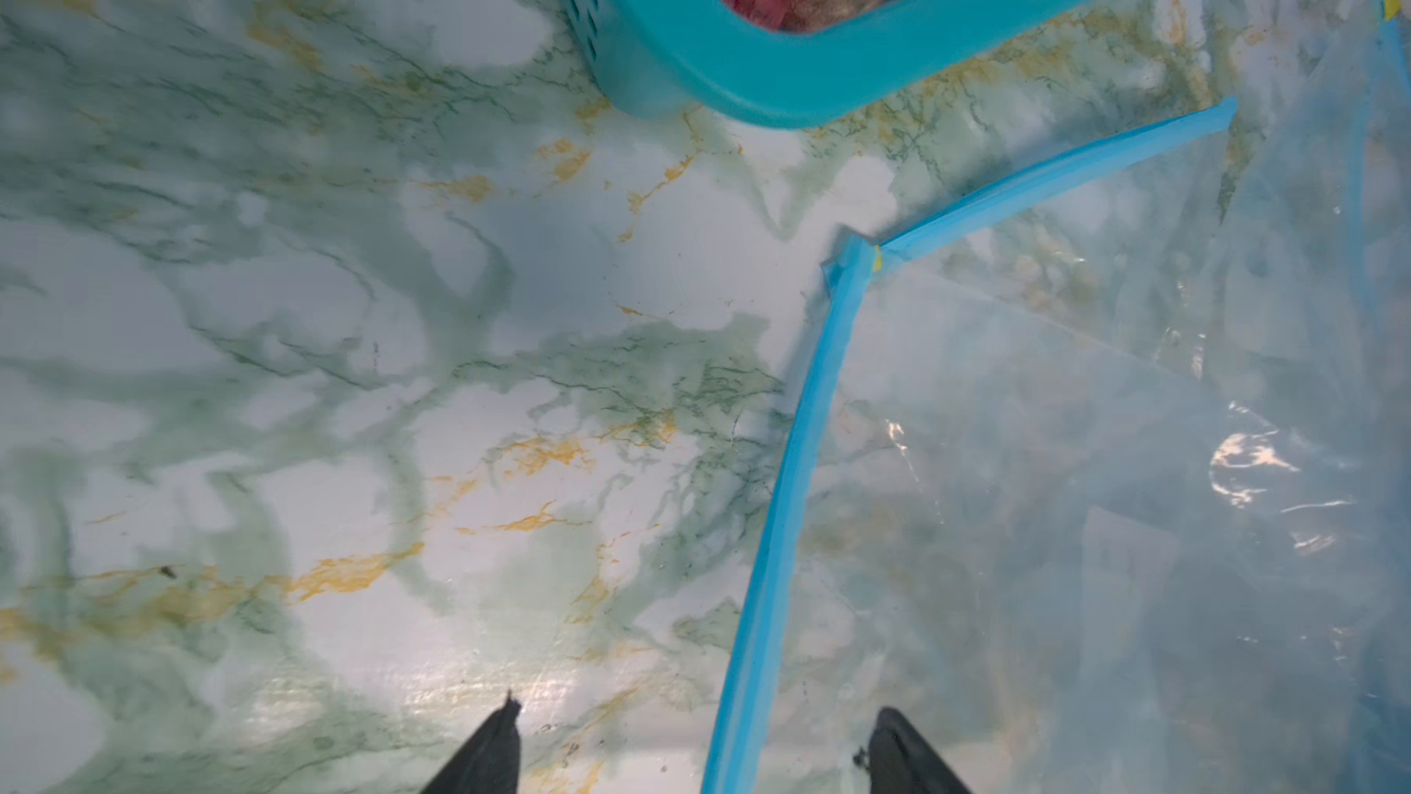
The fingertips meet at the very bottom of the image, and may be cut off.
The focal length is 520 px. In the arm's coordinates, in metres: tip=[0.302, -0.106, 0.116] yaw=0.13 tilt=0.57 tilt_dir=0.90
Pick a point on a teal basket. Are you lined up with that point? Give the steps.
Teal basket: at (670, 53)
Spot straight below the gripper: (565, 567)
Gap right in the picture ≈ -0.003 m
Gap up in the picture ≈ 0.111 m
Picture right, in the arm's axes = (cos(yaw), sin(yaw)) = (cos(0.13), sin(0.13)) = (0.992, 0.130)
Picture up, in the arm's axes = (-sin(yaw), cos(yaw)) = (-0.130, 0.992)
Move = gap right × picture right + gap up × picture up = -0.003 × (0.992, 0.130) + 0.111 × (-0.130, 0.992) = (-0.017, 0.110) m
New position = tip + move = (0.302, -0.106) + (-0.017, 0.110) = (0.285, 0.004) m
Distance to move = √((-0.017)² + 0.110²) = 0.111 m
Lined up (within 0.02 m)? 0.111 ≥ 0.02, so no
